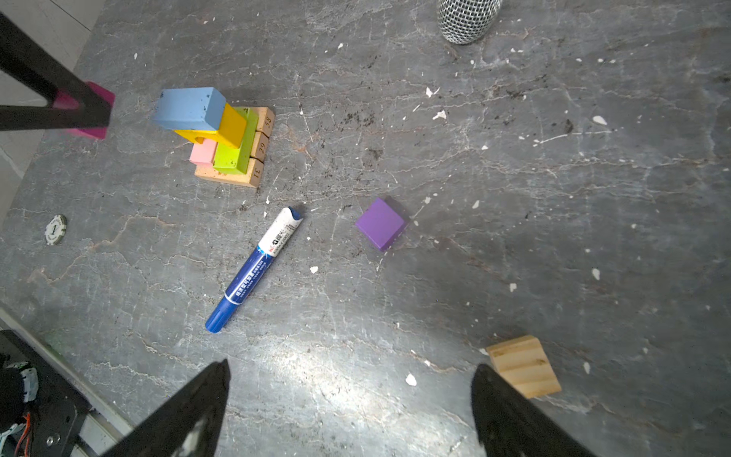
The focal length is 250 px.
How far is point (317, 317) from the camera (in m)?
0.220
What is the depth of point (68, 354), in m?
0.302
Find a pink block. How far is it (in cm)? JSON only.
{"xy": [204, 151], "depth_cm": 25.7}
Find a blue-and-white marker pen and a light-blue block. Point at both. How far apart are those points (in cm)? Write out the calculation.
Blue-and-white marker pen: at (288, 221), depth: about 22.6 cm
Light-blue block: at (189, 108), depth: about 20.9 cm
Offset in the image plane: about 11.5 cm
Depth offset = 22.6 - 20.9 = 1.7 cm
Distance = sqrt(offset in the image plane^2 + depth offset^2) = sqrt(11.5^2 + 1.7^2) = 11.6 cm
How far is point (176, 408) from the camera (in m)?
0.068
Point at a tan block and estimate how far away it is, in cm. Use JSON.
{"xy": [521, 364], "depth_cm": 16.1}
